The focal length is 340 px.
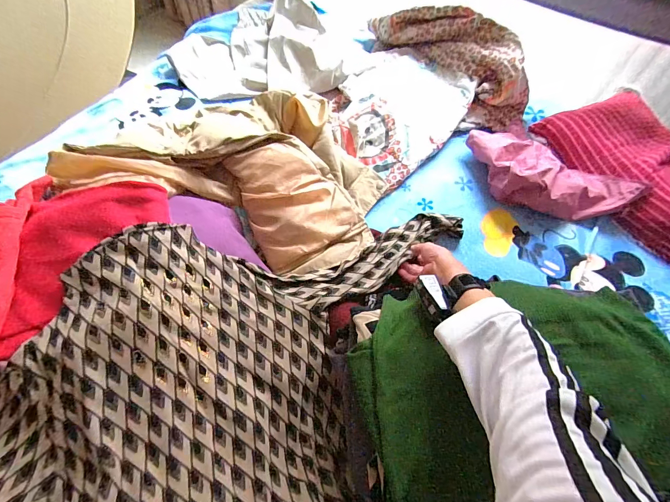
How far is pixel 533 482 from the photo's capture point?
0.755ft

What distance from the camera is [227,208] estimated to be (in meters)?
0.670

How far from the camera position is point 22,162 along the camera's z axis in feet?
2.525

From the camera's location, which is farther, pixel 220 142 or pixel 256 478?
pixel 220 142

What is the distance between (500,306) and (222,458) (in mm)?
422

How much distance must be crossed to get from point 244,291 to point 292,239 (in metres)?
0.132

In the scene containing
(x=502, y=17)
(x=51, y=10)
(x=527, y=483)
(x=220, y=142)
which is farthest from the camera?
(x=502, y=17)

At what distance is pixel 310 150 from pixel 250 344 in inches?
15.33

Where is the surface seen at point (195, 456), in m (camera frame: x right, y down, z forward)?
(-0.188, 0.275, 0.459)

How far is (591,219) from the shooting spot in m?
0.781

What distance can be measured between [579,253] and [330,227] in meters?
0.544

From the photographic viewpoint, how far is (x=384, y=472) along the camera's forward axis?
1.352 feet

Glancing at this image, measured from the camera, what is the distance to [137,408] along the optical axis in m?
0.465

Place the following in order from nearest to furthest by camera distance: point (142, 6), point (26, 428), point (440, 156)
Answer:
point (26, 428) → point (440, 156) → point (142, 6)

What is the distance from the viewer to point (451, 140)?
86.6 cm

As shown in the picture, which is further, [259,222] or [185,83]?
[185,83]

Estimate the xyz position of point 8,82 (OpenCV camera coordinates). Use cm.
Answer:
(-94.6, -48.8, 99.2)

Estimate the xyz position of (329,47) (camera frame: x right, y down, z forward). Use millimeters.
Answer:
(-15, -554, 920)

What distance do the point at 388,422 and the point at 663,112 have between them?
1.360 metres

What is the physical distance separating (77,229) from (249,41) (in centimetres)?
74.1

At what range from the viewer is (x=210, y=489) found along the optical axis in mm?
441

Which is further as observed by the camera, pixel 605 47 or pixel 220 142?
pixel 605 47

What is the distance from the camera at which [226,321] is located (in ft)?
1.822
